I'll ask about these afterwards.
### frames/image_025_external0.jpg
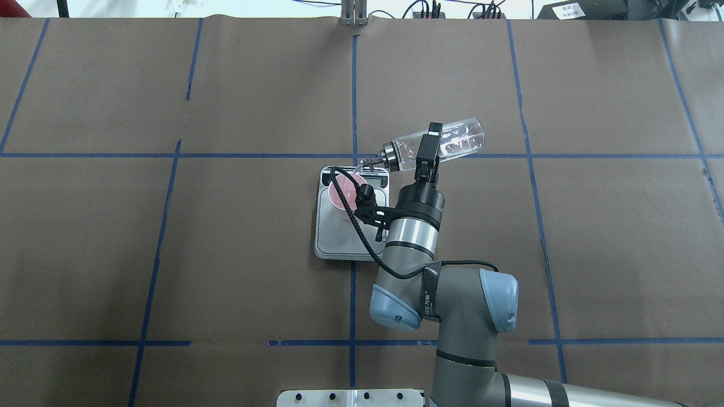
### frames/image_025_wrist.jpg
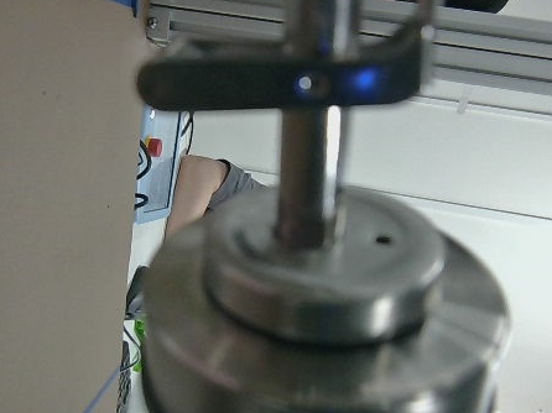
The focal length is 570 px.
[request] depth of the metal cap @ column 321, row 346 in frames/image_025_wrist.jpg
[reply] Approx. 4.9 in
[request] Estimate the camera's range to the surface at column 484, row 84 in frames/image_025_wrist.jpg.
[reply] Approx. 20.9 in
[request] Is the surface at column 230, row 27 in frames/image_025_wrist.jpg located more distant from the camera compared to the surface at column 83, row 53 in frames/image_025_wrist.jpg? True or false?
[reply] True
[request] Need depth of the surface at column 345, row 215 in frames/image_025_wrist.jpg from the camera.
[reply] Approx. 6.0 in
